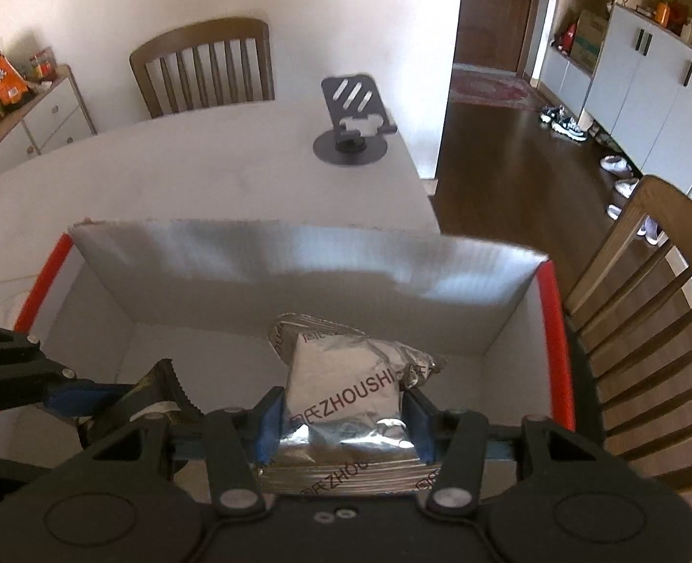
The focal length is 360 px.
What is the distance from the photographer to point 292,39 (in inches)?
36.23

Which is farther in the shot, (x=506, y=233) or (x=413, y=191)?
(x=506, y=233)

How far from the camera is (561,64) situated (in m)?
1.856

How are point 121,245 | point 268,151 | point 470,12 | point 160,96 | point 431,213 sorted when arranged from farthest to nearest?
point 470,12, point 160,96, point 268,151, point 431,213, point 121,245

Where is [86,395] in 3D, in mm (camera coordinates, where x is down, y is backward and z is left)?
(49, -128, 118)

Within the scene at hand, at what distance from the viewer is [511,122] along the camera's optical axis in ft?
6.186

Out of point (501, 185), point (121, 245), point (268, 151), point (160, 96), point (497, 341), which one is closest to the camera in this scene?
point (121, 245)

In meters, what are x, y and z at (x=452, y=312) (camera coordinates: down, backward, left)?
(0.017, -0.200, -0.060)

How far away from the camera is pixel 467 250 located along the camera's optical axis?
6.33 inches

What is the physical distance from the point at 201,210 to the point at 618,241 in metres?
0.604

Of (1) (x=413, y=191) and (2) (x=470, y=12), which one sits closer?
(1) (x=413, y=191)

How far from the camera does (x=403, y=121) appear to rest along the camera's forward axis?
1180mm

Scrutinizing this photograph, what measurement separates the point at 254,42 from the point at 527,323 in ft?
3.540

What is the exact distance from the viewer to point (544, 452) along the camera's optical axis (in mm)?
65

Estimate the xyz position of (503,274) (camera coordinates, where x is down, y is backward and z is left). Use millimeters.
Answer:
(-4, -168, -77)

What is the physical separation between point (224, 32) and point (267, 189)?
0.832 meters

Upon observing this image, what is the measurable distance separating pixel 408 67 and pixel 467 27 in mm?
1734

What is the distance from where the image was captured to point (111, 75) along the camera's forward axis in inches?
35.41

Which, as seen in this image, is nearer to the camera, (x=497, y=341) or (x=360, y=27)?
(x=497, y=341)

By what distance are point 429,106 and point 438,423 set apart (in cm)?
124.5

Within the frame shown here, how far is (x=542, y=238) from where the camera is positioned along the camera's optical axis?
1334 mm

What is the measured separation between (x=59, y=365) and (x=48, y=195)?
0.436 m

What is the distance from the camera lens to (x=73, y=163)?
43.4cm
